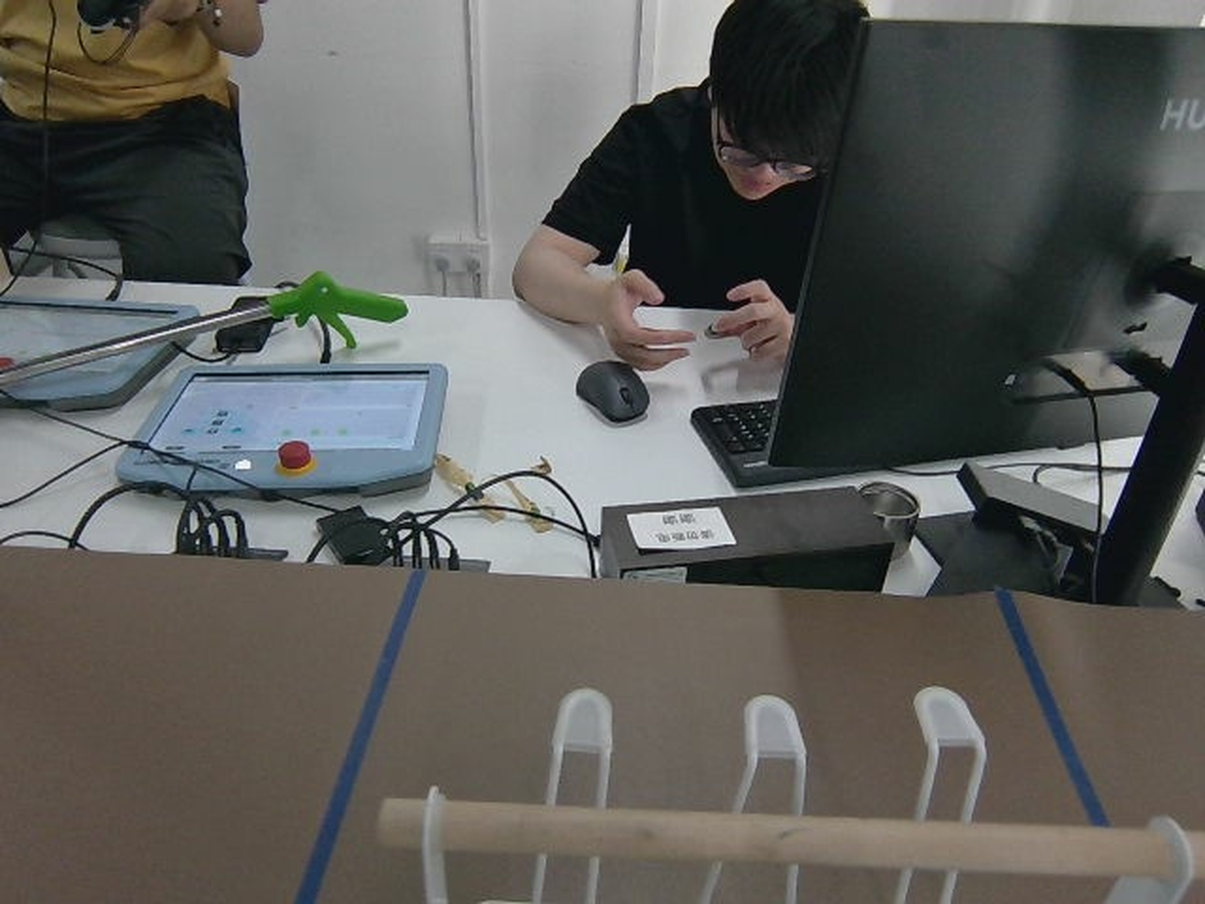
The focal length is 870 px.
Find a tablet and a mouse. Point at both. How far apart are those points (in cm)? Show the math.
Tablet: pixel (249, 428), depth ≈ 88.2 cm
Mouse: pixel (612, 387), depth ≈ 97.6 cm
Gap in the image plane ≈ 37.2 cm
Depth gap = 97.6 - 88.2 = 9.4 cm
Straight-line distance = √(gap in the image plane² + depth gap²) = √(37.2² + 9.4²) = 38.4 cm
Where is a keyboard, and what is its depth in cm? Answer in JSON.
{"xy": [735, 428], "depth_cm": 93.5}
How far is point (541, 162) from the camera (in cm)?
232.8
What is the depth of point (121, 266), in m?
1.407
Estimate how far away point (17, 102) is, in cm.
144.2
